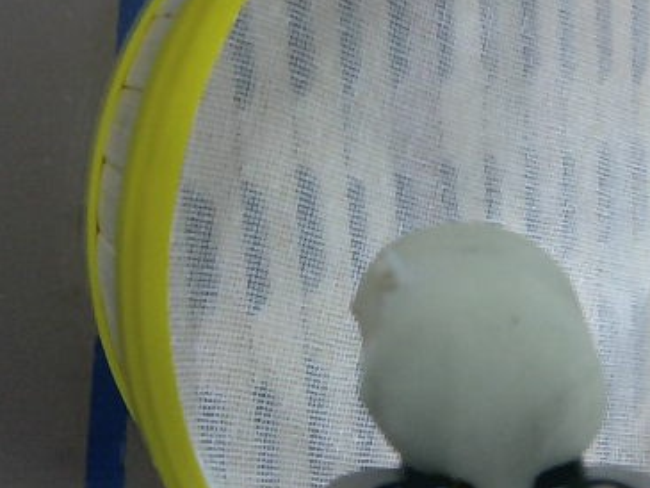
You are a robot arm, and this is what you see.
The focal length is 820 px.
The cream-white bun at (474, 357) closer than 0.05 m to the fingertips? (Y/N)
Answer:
Y
